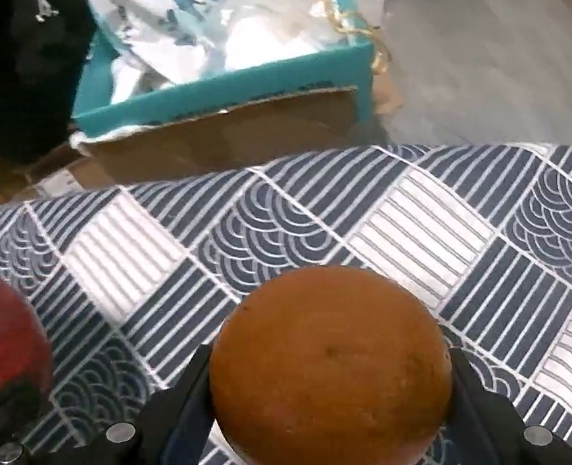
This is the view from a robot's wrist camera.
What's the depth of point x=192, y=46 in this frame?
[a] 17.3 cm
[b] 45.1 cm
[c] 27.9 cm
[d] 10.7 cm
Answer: b
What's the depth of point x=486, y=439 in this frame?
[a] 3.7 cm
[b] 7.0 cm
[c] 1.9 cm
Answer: b
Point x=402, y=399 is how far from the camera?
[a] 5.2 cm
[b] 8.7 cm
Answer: b
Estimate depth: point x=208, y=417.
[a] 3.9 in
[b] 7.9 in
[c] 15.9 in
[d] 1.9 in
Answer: a
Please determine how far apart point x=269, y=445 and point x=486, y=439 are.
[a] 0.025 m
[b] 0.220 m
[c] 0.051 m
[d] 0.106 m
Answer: c
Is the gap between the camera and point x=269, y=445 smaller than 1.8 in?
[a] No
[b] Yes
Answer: a
